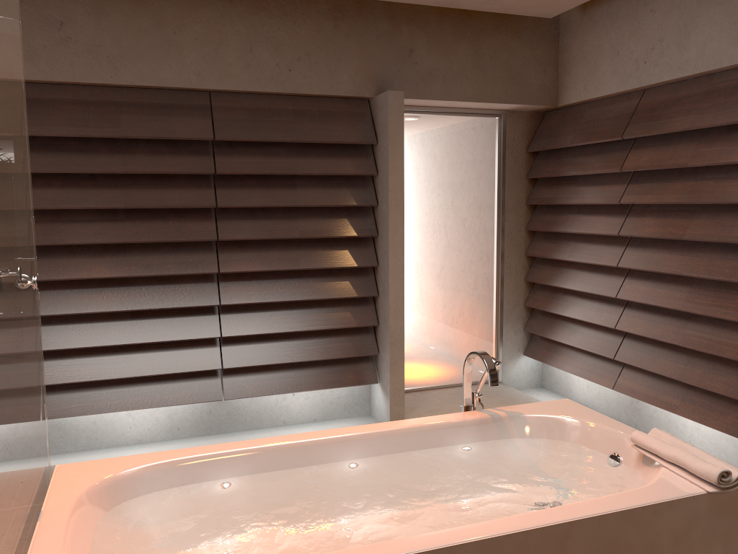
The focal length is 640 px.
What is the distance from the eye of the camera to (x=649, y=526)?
180 centimetres

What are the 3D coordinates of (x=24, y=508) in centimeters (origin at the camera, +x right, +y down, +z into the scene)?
(-88, 59, 163)

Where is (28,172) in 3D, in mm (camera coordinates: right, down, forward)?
(-1032, -316, 1937)

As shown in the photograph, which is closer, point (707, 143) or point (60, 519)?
point (60, 519)

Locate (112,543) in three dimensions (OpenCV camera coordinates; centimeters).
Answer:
(-71, 73, 176)

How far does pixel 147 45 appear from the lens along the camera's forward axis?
11.5 ft

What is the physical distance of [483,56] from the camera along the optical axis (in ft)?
13.8

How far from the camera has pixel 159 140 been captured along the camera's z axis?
3603 mm

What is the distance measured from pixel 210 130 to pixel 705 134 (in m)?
2.66

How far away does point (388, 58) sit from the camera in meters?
3.98

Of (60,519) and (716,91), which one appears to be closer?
(60,519)

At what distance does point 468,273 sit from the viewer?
465 cm

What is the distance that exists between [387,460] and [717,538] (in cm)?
106

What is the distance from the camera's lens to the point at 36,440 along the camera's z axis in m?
1.85

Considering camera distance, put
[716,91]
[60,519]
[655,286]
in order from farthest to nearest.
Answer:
[655,286] > [716,91] > [60,519]

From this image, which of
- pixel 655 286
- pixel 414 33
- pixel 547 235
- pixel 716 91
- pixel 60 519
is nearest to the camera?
pixel 60 519

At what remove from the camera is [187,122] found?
11.8 ft

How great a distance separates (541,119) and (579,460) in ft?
9.97

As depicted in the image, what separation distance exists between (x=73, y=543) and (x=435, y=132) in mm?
3488

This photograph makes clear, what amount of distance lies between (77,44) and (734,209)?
137 inches

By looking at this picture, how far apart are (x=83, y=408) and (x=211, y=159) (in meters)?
1.56

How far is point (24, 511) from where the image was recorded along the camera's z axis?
163 centimetres

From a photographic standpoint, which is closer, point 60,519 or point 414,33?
point 60,519
